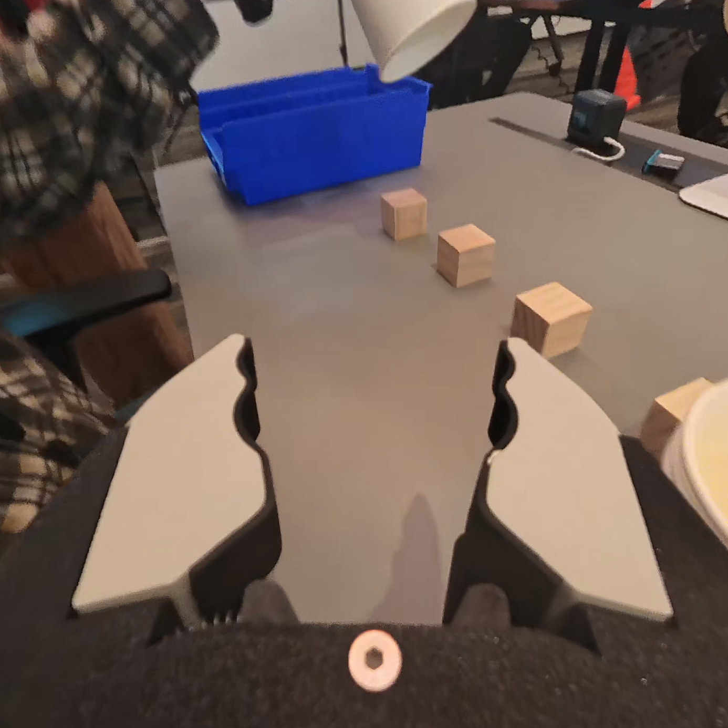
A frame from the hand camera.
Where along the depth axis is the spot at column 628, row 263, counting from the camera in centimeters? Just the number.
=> 40.5
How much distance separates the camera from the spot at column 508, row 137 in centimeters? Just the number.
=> 69.0
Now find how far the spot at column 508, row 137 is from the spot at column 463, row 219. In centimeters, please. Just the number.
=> 30.2
